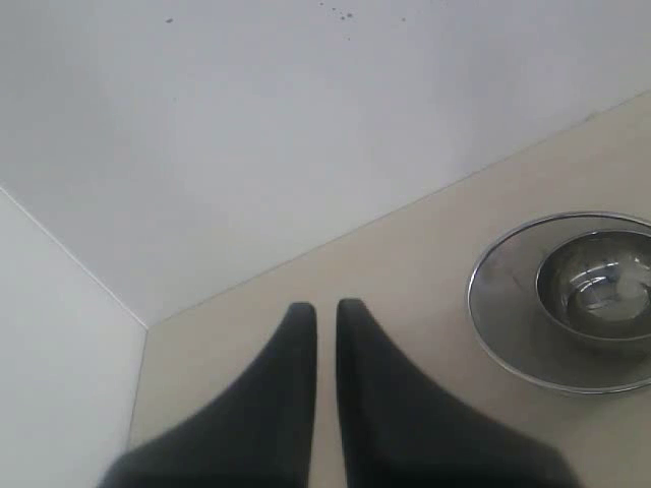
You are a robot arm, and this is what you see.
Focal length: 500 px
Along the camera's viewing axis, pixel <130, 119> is twenty-five inches out.
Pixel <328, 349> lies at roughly twenty-five inches from the camera.
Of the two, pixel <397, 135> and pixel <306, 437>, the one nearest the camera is pixel <306, 437>.
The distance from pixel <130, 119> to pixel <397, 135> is fourteen inches.
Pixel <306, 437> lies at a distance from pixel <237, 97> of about twenty-four inches.
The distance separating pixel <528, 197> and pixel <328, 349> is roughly thirteen inches.
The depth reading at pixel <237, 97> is twenty-five inches.
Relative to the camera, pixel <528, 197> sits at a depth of twenty-six inches.
